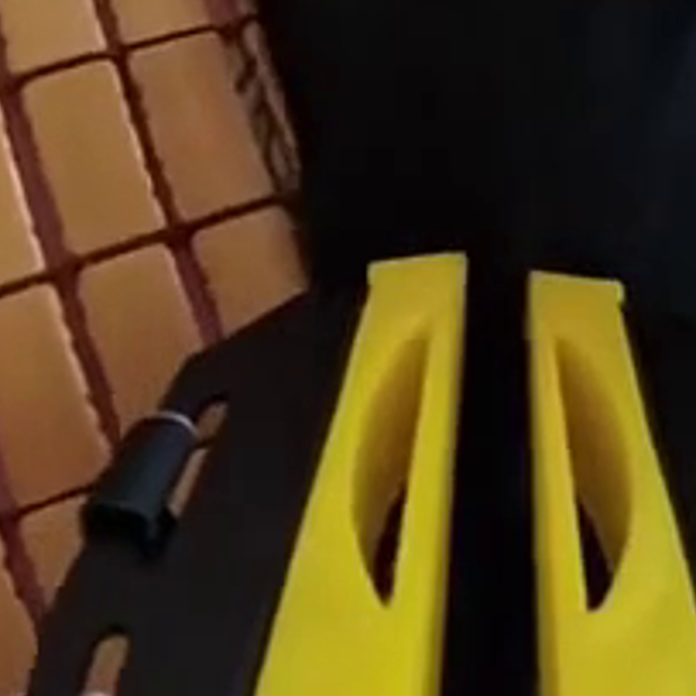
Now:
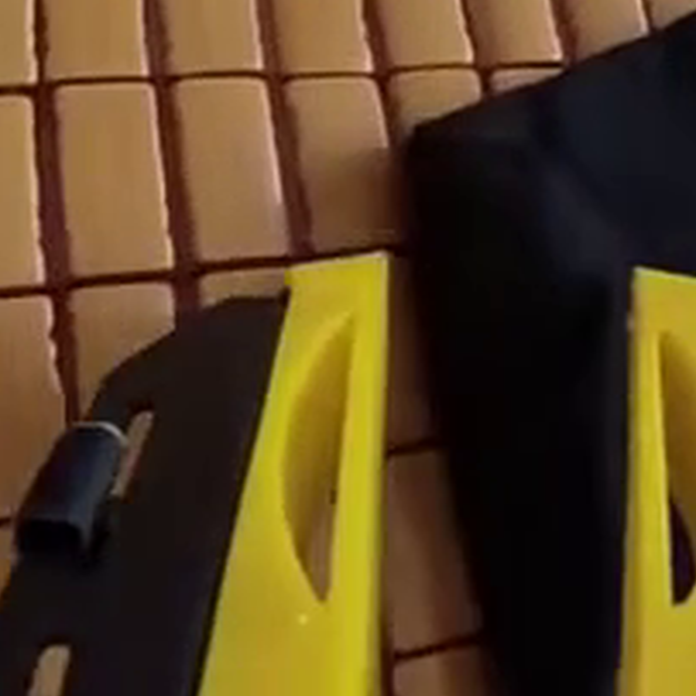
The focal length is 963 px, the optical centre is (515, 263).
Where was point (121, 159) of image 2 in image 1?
out of view
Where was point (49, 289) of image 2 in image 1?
out of view
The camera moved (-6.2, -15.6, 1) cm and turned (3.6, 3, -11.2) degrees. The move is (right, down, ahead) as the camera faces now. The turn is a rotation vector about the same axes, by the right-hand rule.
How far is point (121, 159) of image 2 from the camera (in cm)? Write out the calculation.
In image 1: out of view, so can't triangulate
Estimated depth ~ 17.2 cm
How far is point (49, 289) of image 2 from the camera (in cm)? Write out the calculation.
In image 1: out of view, so can't triangulate
Estimated depth ~ 16.1 cm
